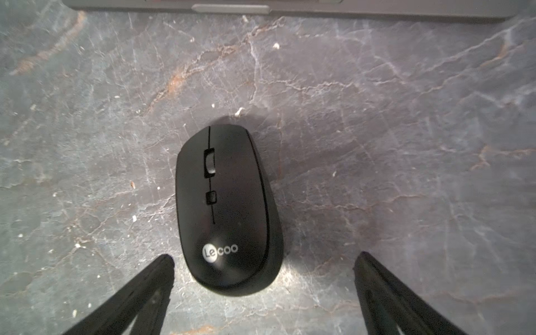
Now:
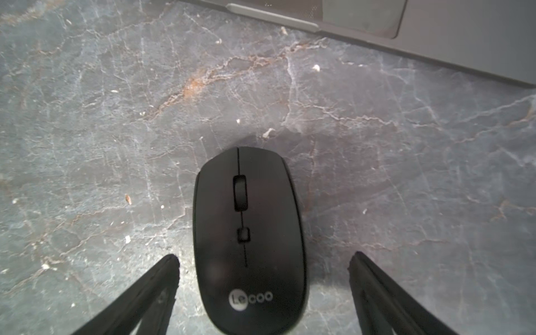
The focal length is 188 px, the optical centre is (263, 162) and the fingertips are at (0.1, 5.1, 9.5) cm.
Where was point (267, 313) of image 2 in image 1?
[233, 263]
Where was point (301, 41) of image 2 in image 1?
[261, 24]
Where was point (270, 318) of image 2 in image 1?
[237, 267]
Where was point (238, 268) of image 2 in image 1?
[207, 225]
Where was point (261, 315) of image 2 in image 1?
[228, 265]
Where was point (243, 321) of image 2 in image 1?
[213, 271]
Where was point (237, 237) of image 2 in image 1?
[206, 200]
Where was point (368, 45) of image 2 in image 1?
[320, 15]
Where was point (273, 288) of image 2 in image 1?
[238, 241]
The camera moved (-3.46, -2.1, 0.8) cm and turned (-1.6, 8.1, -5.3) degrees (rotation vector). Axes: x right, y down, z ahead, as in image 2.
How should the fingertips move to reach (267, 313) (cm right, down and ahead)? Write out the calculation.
Same point in image 1: (233, 263)
Lens distortion: small
Corrected for the turn = (233, 263) rotated by (1.6, -8.1, 5.3) degrees = (196, 255)
Shift in x = 196 − 267 = -71 px
Pixels from centre = 196 − 263 = -67 px
Depth = (focal length × move right − pixels from centre × move ahead) / shift = (188 × (-3.46) − (-67) × 0.8) / (-71) = (-650.48 − (-53.6)) / (-71) = -596.88 / (-71) = 8.4 cm
Right of the camera ≈ 0.2 cm
Down from the camera ≈ 6.3 cm
From the fingertips = (right, down, depth) − fingertips = (0.2, 6.3, 8.4) − (0.1, 5.1, 9.5) = (0.1, 1.2, -1.1) cm
Between the fingers? yes
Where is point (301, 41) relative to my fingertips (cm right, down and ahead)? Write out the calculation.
Same point in image 1: (261, 24)
Lens distortion: small
Corrected for the turn = (261, 24) rotated by (1.6, -8.1, 5.3) degrees = (247, 14)
Shift in x = 247 − 301 = -54 px
Pixels from centre = 247 − 263 = -16 px
Depth = (focal length × move right − pixels from centre × move ahead) / shift = (188 × (-3.46) − (-16) × 0.8) / (-54) = (-650.48 − (-12.8)) / (-54) = -637.68 / (-54) = 11.8 cm
Right of the camera ≈ 2.4 cm
Down from the camera ≈ -7.1 cm
From the fingertips = (right, down, depth) − fingertips = (2.4, -7.1, 11.8) − (0.1, 5.1, 9.5) = (2.3, -12.2, 2.3) cm
Between the fingers? no
